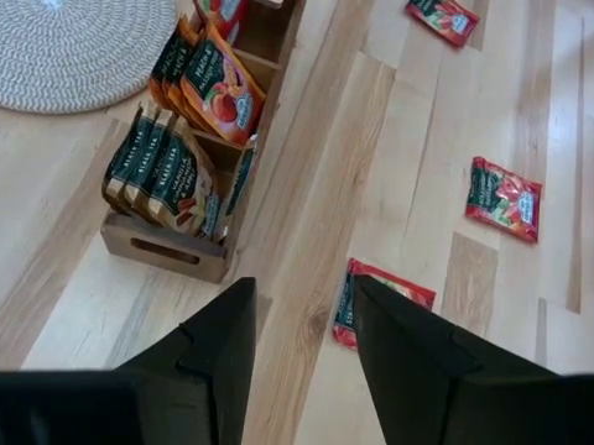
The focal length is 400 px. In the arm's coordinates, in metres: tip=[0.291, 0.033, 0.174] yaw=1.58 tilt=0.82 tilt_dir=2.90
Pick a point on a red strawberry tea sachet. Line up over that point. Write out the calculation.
Red strawberry tea sachet: at (504, 202)
Spot straight below the gripper: (218, 366)
Gap right in the picture ≈ 0.253 m
Gap up in the picture ≈ 0.147 m
Picture right, in the arm's axes = (cos(yaw), sin(yaw)) = (cos(1.58), sin(1.58)) = (-0.009, 1.000)
Picture up, in the arm's axes = (-sin(yaw), cos(yaw)) = (-1.000, -0.009)
Move = gap right × picture right + gap up × picture up = 0.253 × (-0.009, 1.000) + 0.147 × (-1.000, -0.009) = (-0.149, 0.252) m
Target = tip + move = (0.291, 0.033) + (-0.149, 0.252) = (0.142, 0.285) m
Length of the move = √((-0.149)² + 0.252²) = 0.293 m
Already lined up (within 0.02 m)? 0.293 ≥ 0.02, so no
